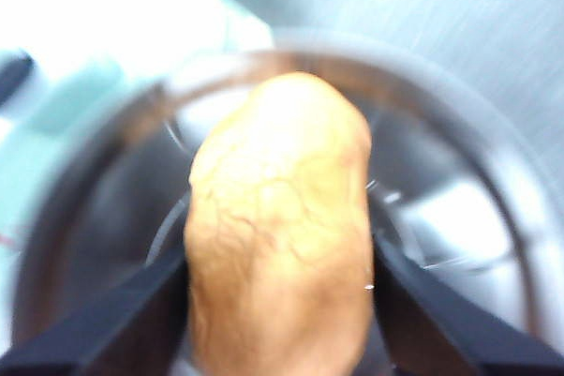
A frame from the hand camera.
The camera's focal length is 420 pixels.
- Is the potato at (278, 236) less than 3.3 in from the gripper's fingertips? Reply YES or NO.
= YES
